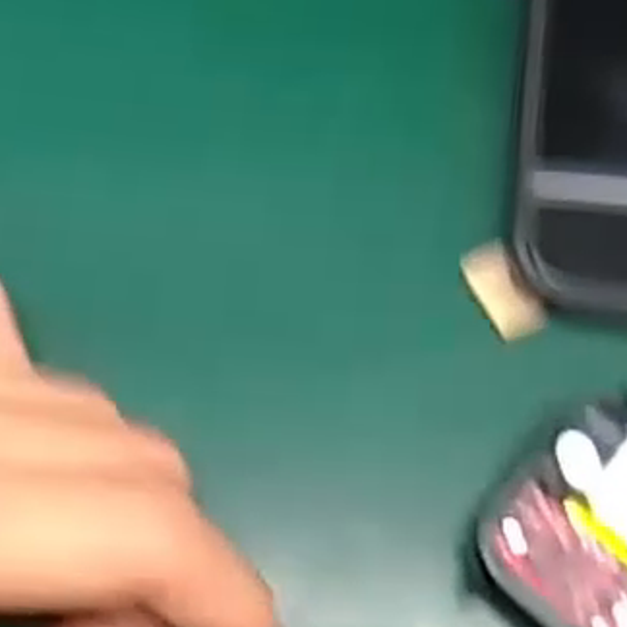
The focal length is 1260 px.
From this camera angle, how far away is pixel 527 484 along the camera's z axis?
24.3 centimetres

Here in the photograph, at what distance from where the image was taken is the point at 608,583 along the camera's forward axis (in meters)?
0.239

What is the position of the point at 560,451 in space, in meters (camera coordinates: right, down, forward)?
(0.045, 0.025, 0.242)

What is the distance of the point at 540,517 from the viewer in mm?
242

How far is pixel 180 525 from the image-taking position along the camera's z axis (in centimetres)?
20.1

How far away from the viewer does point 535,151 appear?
0.261 m

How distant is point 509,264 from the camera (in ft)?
0.849

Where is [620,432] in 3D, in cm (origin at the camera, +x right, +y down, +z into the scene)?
(5.7, 2.1, 24.5)

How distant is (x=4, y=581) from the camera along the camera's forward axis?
18.1cm

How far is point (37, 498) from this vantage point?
0.187 m

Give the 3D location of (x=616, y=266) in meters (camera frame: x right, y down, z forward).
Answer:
(0.059, -0.010, 0.256)

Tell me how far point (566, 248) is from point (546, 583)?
0.065 metres

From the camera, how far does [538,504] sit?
242mm

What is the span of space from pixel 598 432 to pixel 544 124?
6.3 centimetres
